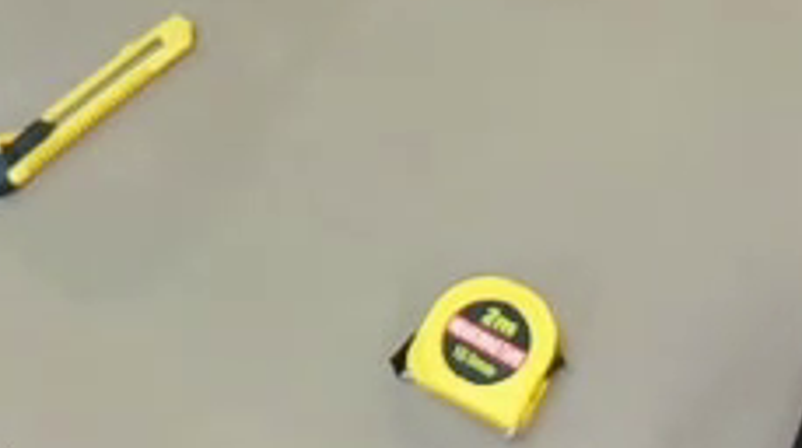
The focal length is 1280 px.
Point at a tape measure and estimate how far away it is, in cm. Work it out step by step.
Location: (488, 348)
Edges: (453, 405), (522, 284)
Apparent size = √((522 - 453)² + (405 - 284)²) = 139 px
Physical size ≈ 6.0 cm
Distance from the camera = focal length × physical size / apparent size = 1280 × 6.0 / 139 = 55.3 cm
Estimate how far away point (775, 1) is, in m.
0.573
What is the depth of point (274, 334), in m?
0.596
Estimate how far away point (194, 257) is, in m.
0.624
